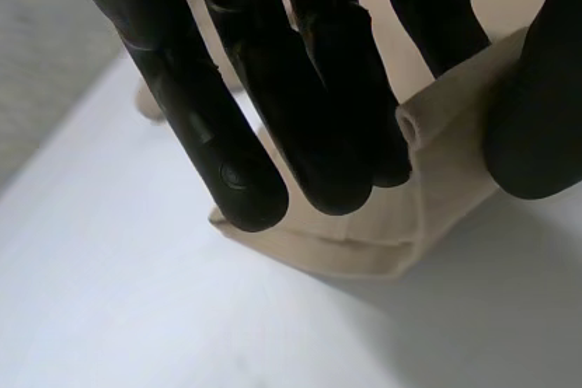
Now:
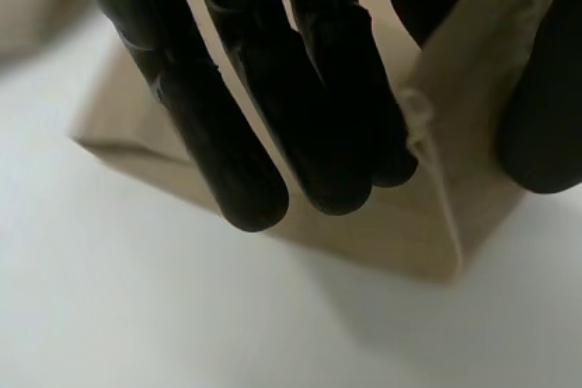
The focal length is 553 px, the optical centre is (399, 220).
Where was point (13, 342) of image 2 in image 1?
out of view
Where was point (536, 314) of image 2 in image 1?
out of view
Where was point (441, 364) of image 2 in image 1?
out of view
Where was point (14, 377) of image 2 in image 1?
out of view
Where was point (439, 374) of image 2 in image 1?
out of view
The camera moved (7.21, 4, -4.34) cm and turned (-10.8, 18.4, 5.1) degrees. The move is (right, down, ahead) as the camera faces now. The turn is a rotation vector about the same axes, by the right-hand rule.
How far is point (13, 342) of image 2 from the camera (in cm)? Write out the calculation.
Match in image 1: out of view, so can't triangulate
Depth by eye ≈ 28.1 cm
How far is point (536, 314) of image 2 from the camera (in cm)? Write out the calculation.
Match in image 1: out of view, so can't triangulate
Depth by eye ≈ 23.1 cm
